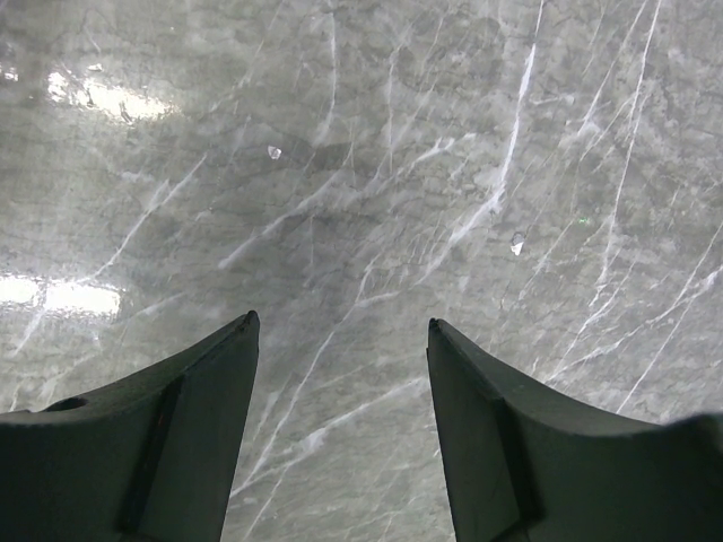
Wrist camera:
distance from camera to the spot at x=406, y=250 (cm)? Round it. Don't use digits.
Twenty-seven centimetres
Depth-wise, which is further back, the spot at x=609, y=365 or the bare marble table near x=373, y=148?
The spot at x=609, y=365
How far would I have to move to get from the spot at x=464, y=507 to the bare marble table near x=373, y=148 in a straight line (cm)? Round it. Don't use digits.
Nineteen centimetres
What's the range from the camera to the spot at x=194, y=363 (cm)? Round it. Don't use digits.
Ten centimetres
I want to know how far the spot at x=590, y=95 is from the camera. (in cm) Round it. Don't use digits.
Twenty-nine centimetres
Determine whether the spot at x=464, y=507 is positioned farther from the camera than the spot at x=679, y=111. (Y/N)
N
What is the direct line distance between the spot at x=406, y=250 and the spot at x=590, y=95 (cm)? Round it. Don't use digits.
Seventeen centimetres
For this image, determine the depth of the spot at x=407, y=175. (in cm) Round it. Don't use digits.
Twenty-six centimetres
